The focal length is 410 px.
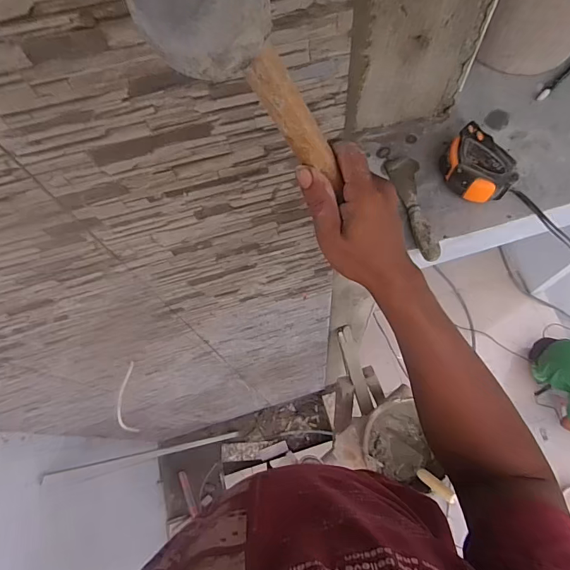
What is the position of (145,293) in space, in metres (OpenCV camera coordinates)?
(-0.284, 0.018, 0.857)

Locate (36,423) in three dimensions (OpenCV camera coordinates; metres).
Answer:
(-0.838, 0.473, 1.441)

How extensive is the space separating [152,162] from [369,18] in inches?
12.14

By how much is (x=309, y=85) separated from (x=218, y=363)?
1196mm

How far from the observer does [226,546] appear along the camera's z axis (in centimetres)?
30.0

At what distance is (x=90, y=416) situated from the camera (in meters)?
1.532

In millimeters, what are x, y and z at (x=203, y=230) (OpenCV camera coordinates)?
(-138, -92, 709)

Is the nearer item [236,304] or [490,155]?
[490,155]

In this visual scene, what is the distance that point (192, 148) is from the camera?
533 millimetres

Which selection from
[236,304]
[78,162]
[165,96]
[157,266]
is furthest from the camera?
[236,304]

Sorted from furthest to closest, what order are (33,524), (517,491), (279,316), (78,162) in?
1. (33,524)
2. (279,316)
3. (78,162)
4. (517,491)

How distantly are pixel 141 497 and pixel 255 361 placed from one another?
1404 mm

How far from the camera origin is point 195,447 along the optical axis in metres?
2.735

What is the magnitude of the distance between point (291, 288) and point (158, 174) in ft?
1.740

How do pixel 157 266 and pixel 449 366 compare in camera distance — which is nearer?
pixel 449 366

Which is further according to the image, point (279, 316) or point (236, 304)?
point (279, 316)

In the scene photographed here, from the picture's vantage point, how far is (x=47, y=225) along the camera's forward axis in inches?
23.64

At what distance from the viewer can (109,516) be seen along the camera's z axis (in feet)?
6.762

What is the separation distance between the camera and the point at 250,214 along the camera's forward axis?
692 mm

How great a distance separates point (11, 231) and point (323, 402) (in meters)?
2.520

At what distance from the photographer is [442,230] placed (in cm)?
55.0

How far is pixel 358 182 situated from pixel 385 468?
1099mm

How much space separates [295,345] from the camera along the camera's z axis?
1.544 meters
